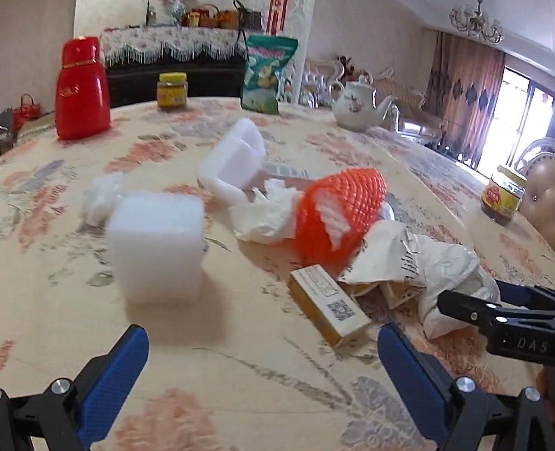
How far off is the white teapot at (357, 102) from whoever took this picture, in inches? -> 28.2 in.
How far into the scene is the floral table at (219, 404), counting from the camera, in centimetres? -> 13.3 cm.
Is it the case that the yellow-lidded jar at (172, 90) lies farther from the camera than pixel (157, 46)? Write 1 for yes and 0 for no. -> 0
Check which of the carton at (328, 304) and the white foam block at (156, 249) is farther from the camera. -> The carton.
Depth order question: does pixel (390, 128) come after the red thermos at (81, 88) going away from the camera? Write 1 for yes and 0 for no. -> 1
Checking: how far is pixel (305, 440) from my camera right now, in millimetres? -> 121 mm.
